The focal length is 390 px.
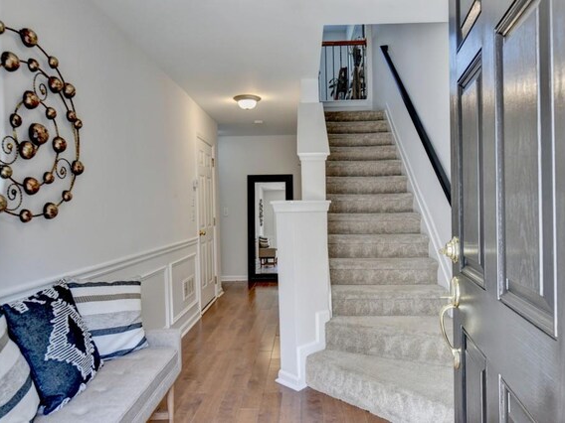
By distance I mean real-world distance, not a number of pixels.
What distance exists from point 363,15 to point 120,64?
1660 millimetres

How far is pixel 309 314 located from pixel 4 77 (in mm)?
2086

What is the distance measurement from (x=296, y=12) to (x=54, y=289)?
208 centimetres

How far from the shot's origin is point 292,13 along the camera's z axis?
8.10 ft

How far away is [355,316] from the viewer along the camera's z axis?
2758mm

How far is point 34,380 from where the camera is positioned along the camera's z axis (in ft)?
4.50

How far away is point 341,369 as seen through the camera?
2.37 m

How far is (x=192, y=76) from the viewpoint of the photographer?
3.64 m

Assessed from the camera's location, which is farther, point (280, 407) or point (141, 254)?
point (141, 254)

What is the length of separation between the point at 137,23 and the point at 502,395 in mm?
2786

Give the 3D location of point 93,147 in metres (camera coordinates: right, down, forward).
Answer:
(-1.10, -0.37, 2.27)

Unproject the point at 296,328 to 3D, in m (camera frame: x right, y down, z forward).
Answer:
(0.10, 0.77, 2.57)

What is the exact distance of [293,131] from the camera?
631 cm

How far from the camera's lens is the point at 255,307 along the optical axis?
475 centimetres

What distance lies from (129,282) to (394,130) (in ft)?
11.8

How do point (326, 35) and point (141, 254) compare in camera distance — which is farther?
point (326, 35)

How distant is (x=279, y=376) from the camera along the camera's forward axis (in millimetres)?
2672

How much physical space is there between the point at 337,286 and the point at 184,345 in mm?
1541

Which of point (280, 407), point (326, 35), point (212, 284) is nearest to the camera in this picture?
point (280, 407)

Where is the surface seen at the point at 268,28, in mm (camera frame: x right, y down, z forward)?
(-99, -1261, 2674)

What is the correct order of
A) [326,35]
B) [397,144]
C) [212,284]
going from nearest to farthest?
[397,144]
[212,284]
[326,35]

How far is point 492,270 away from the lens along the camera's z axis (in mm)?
762

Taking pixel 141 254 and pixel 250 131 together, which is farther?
pixel 250 131
